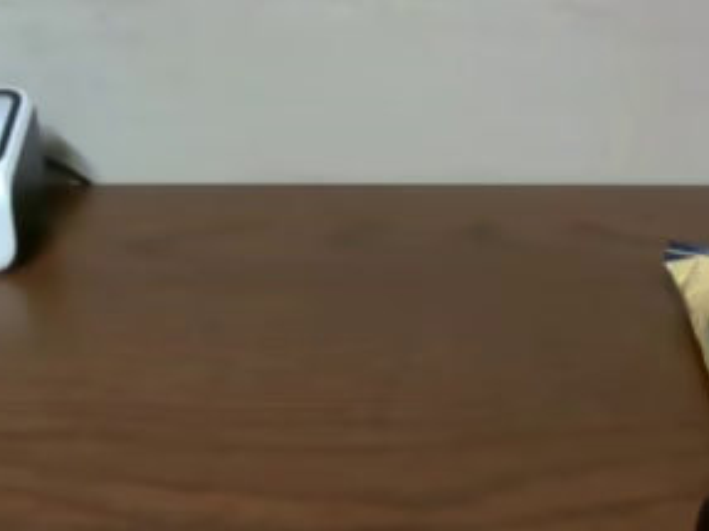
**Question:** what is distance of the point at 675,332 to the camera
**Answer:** approximately 17.7 inches

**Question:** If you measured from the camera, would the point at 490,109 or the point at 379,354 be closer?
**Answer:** the point at 379,354

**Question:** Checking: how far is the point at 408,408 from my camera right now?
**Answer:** approximately 15.2 inches

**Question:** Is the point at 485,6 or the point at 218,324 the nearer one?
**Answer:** the point at 218,324

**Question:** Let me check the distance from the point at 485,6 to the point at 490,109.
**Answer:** approximately 2.8 inches

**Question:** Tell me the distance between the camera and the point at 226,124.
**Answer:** approximately 23.3 inches

